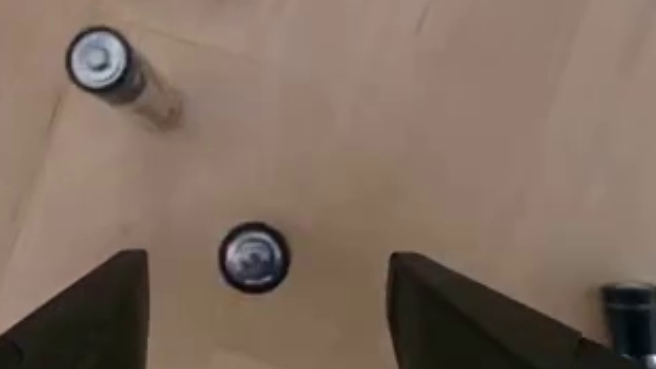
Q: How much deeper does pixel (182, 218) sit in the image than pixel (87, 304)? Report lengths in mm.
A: Roughly 56 millimetres farther from the camera.
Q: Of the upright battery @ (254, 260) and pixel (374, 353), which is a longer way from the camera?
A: Farther: pixel (374, 353)
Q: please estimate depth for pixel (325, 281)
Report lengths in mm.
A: It's about 138 millimetres away.
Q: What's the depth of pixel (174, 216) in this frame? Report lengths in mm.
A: 137 millimetres, roughly.
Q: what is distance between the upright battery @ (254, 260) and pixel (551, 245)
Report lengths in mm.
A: Estimated: 70 millimetres.
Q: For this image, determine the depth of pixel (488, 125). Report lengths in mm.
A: That's 141 millimetres.
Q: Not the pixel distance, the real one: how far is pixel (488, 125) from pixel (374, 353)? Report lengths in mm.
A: 50 millimetres
